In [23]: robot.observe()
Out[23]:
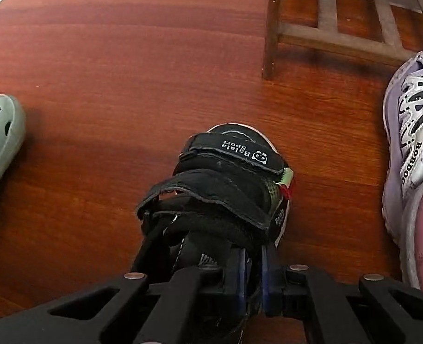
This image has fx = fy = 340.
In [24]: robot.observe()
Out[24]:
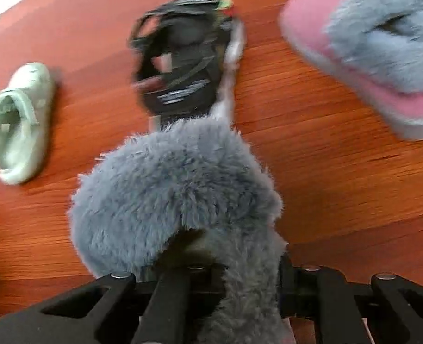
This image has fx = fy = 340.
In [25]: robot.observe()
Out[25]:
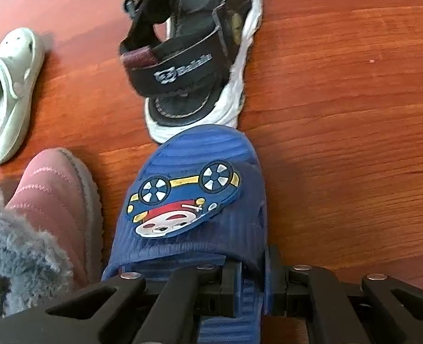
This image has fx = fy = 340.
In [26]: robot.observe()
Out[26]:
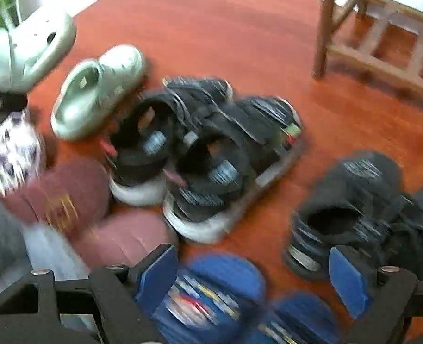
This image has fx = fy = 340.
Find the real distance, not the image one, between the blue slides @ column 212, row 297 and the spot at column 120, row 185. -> 155 millimetres.
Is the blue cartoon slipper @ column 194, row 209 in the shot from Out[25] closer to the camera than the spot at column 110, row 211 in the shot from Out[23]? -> Yes.
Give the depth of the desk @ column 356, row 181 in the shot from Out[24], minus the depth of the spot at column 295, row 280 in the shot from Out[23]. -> 146 millimetres.
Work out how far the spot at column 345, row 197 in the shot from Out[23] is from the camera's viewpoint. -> 260 millimetres.
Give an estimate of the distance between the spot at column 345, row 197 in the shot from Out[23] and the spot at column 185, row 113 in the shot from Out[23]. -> 161 millimetres.
